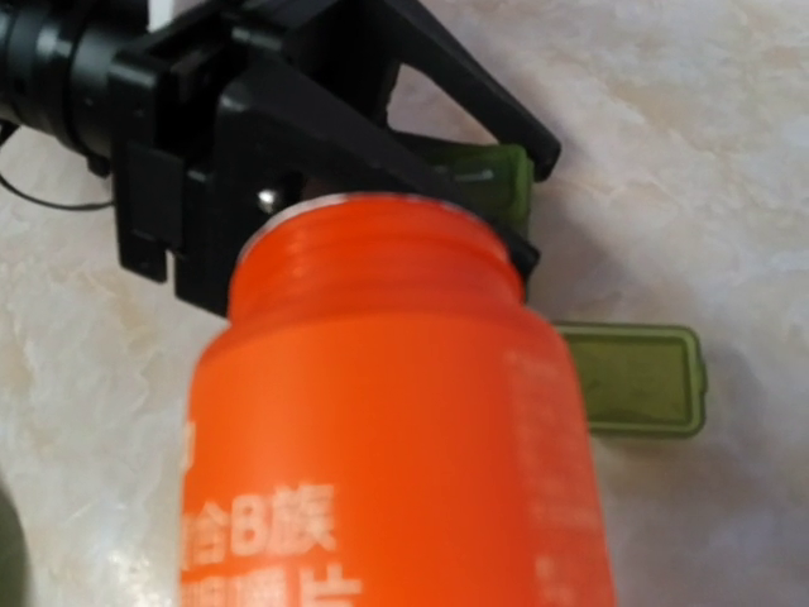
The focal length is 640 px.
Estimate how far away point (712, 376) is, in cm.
16.0
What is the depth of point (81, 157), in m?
0.287
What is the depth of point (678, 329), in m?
0.150
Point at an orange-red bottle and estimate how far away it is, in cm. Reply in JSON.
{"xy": [388, 433], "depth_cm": 5.7}
